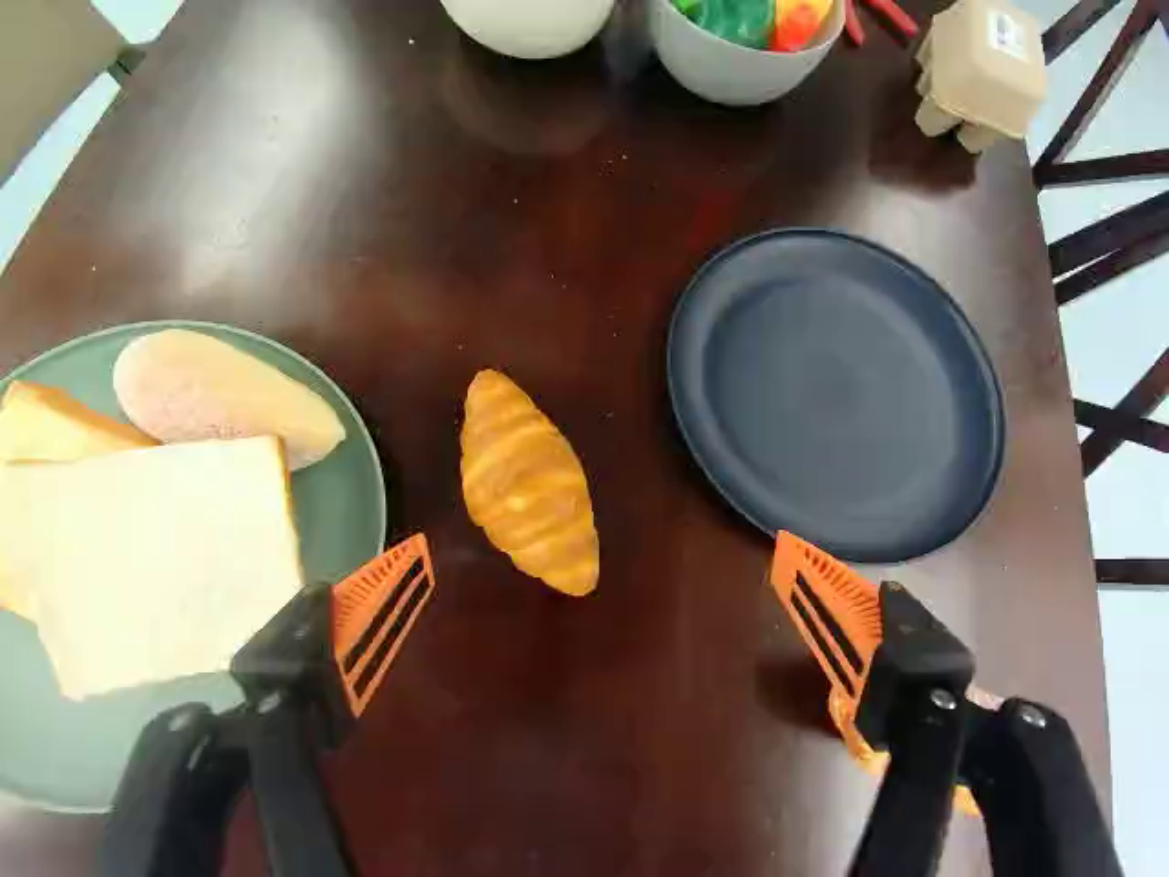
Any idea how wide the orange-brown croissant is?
6.6cm
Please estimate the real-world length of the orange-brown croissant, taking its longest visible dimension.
11.8cm
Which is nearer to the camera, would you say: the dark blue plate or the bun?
the bun
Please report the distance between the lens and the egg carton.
35.9cm
